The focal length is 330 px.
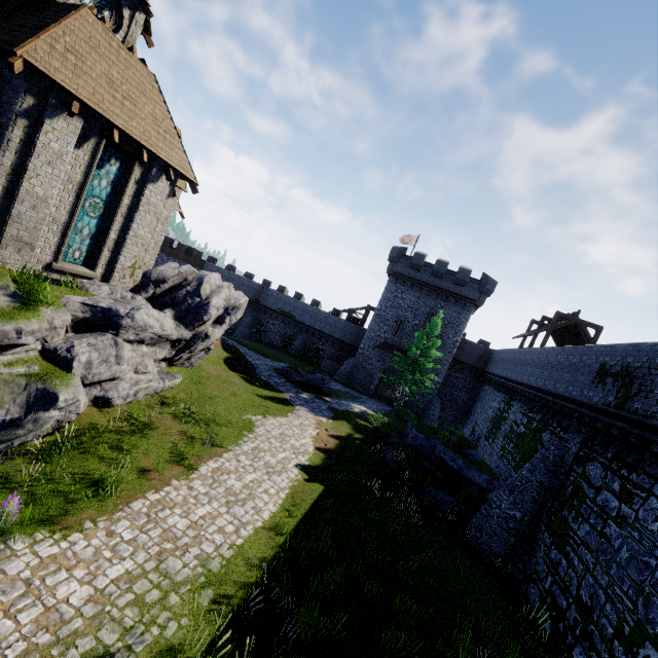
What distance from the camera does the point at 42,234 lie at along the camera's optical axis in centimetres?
1121

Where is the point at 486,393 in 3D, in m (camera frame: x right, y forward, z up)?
(15.75, 32.84, -6.41)

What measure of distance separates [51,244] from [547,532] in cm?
2115

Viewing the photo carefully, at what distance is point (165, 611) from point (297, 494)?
21.5 feet

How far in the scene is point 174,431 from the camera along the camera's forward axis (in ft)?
42.2

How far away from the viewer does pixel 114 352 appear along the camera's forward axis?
11.6 meters

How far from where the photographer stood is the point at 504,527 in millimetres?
13875

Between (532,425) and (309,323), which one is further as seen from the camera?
(309,323)

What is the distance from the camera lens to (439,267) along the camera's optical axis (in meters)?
35.8

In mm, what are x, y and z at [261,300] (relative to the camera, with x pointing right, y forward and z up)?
(-9505, 46438, 3991)

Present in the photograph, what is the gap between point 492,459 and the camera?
22484 mm

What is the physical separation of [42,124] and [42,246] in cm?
380

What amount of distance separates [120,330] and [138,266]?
4043 millimetres

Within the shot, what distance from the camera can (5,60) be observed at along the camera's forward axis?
9.68m

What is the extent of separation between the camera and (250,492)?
1151 cm

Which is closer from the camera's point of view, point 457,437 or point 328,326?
point 457,437

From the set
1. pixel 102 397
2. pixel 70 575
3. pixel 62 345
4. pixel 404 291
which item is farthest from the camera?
pixel 404 291

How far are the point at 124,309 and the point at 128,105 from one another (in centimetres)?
753

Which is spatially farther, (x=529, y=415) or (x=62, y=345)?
(x=529, y=415)

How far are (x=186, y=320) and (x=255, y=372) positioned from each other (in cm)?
1057

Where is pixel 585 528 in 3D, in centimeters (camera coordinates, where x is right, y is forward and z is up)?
(833, 1069, -650)

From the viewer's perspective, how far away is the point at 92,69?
1088cm

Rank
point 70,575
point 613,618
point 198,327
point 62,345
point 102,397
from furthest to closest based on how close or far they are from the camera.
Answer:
1. point 198,327
2. point 102,397
3. point 62,345
4. point 613,618
5. point 70,575
